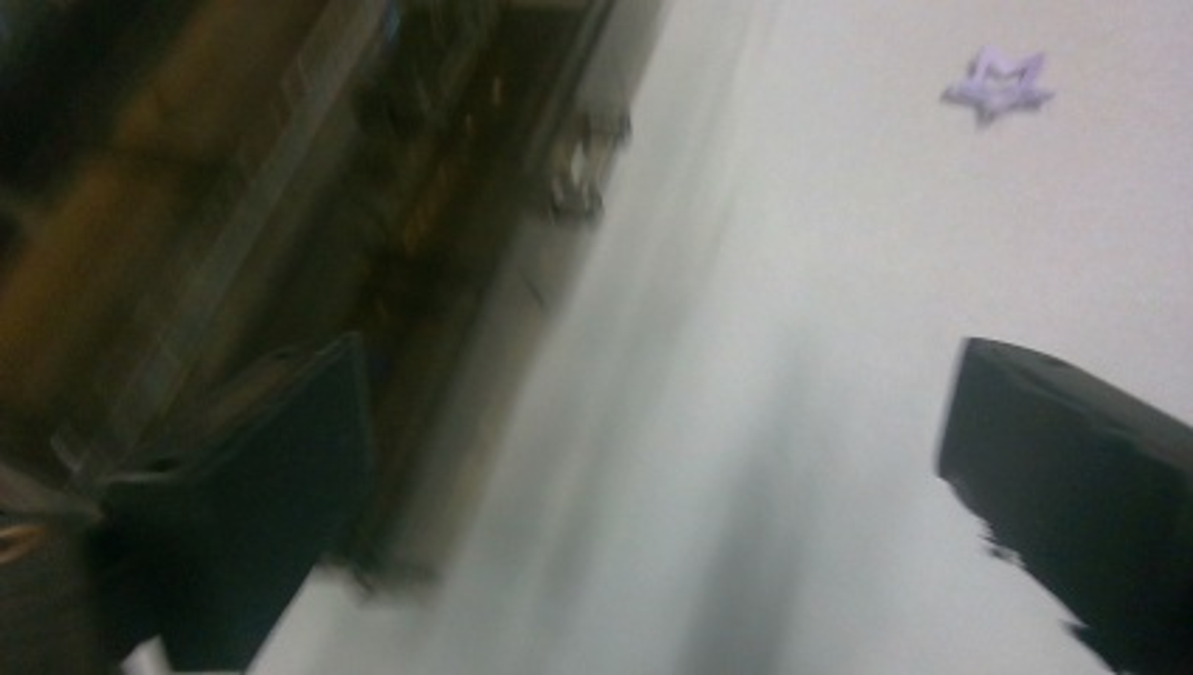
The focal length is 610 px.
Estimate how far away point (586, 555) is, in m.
0.177
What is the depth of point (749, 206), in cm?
20.6
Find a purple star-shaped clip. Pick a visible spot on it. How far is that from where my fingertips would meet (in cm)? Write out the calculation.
Where the fingertips would meet: at (648, 378), depth ≈ 11.4 cm
Purple star-shaped clip: at (997, 91), depth ≈ 19.9 cm
Ahead = object depth - fingertip depth = 19.9 - 11.4 = 8.5 cm
Right of the fingertips ≈ 12.2 cm
Down from the fingertips ≈ -8.9 cm
Straight-line distance = √(ahead² + right² + down²) = √(8.5² + 12.2² + (-8.9)²) = 17.3 cm
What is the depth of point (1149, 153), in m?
0.180
